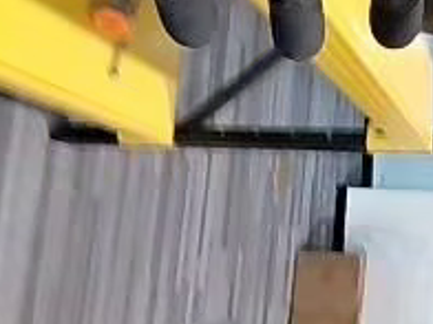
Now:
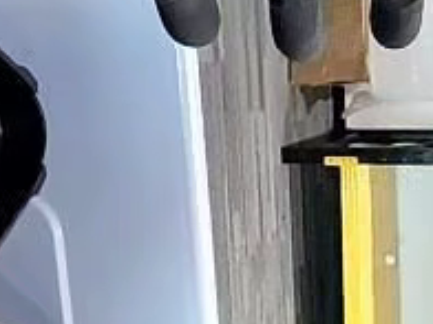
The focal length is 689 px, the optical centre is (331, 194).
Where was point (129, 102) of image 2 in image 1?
out of view
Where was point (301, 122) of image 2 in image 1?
out of view
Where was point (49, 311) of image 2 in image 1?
out of view
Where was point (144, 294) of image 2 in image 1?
out of view
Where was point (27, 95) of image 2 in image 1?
out of view
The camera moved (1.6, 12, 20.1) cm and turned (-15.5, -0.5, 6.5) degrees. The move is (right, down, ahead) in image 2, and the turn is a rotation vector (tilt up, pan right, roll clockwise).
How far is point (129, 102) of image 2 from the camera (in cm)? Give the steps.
Match in image 1: out of view, so can't triangulate
Depth ≈ 32.2 cm
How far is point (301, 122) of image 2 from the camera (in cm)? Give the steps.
Match in image 1: out of view, so can't triangulate
Depth ≈ 140.0 cm
